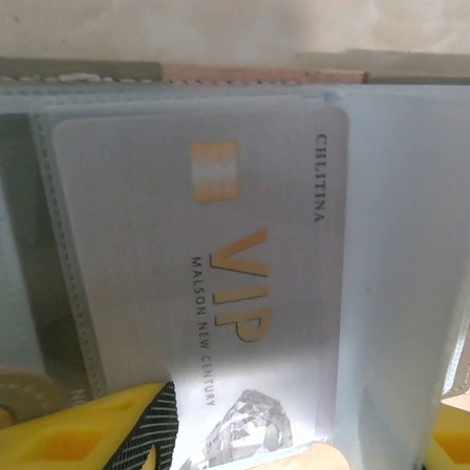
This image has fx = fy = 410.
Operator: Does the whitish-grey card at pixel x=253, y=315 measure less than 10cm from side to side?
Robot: yes
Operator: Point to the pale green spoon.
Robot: not in this picture
